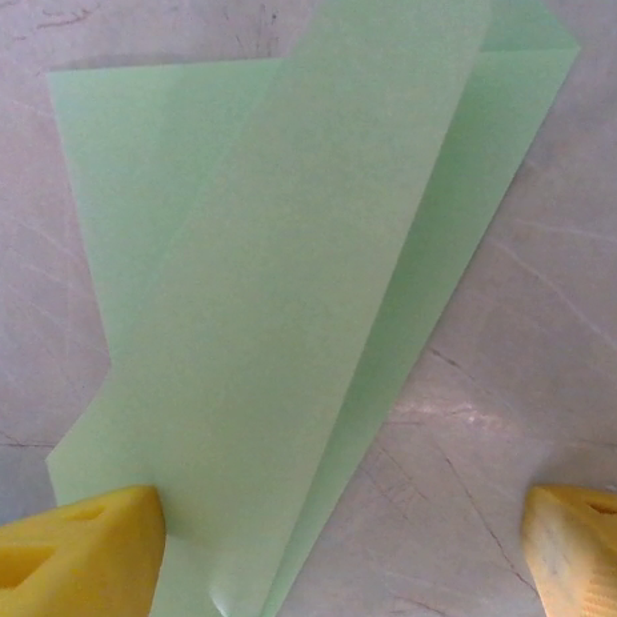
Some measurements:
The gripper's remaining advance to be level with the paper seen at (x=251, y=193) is 14 millimeters.
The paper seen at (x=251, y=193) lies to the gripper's left.
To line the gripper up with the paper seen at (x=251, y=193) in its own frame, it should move 15 millimeters to the left and 53 millimeters up.
